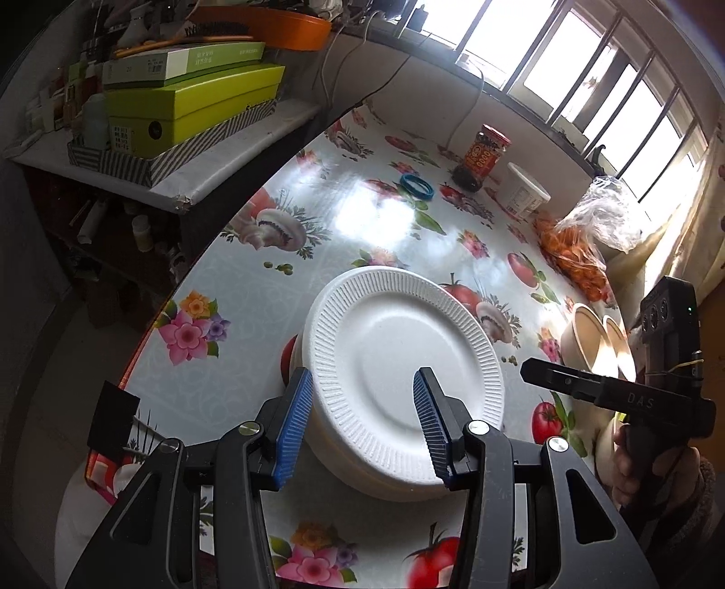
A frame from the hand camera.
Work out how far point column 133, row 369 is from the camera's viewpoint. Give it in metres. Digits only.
0.139
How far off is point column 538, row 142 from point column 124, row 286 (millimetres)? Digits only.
1258
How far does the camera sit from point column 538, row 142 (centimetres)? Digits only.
50.1
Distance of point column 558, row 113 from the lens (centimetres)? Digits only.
42.9
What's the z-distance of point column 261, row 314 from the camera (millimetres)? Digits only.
199
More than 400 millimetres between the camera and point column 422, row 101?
yes
